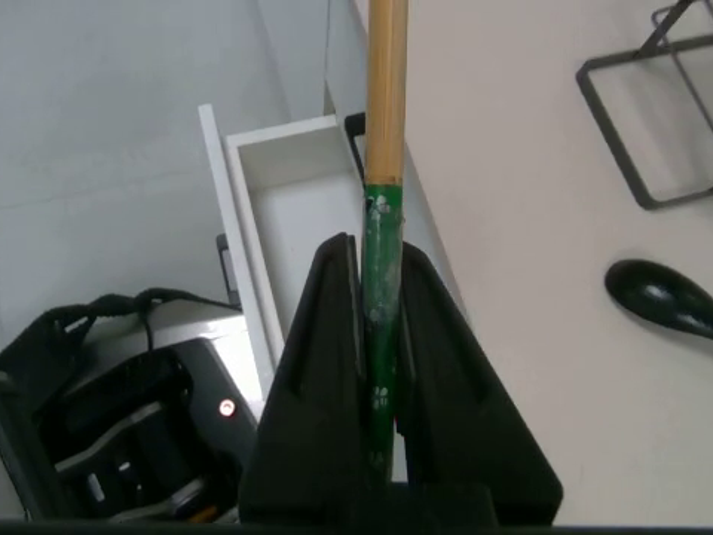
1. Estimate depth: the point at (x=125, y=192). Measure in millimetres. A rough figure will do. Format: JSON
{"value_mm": 1150}
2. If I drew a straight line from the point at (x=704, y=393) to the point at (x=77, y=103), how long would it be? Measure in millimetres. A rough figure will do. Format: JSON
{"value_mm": 1382}
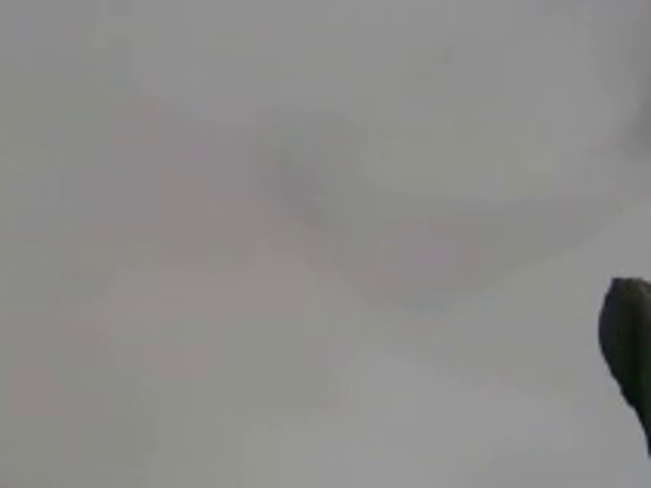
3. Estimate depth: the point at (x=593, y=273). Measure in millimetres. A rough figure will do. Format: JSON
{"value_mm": 280}
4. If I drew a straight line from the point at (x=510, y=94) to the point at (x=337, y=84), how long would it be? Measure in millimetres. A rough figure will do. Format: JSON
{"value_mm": 40}
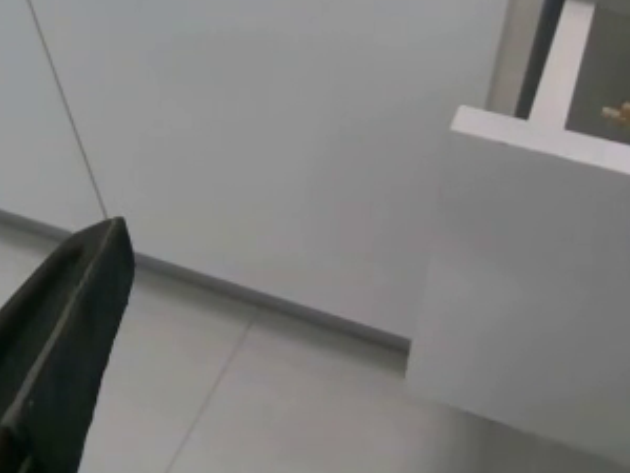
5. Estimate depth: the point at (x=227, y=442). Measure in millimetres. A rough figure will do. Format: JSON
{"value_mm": 737}
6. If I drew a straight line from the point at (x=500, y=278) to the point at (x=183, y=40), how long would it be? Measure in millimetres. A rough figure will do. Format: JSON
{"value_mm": 332}
